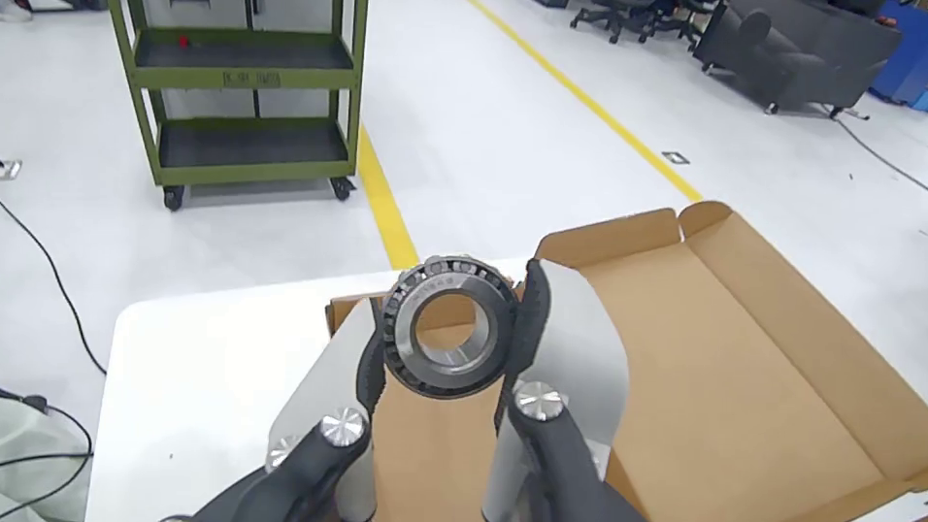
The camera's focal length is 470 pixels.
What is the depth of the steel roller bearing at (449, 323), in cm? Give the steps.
True size ~ 3.7 cm
Edges: (449, 256), (449, 397)
Size in pixels = 397 - 256 = 141 px
Distance = focal length * true size / size in pixels = 470 * 3.7 / 141 = 12.3 cm
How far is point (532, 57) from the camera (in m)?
2.759
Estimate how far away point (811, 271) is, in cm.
173.3
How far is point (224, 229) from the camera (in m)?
1.468
